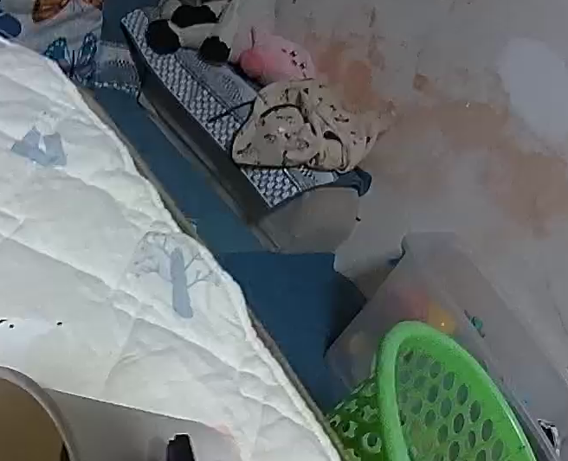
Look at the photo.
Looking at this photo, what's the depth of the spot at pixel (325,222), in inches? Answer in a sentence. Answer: The spot at pixel (325,222) is at a depth of 43.1 in.
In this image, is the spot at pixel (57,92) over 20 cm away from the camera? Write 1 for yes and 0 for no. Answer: 1
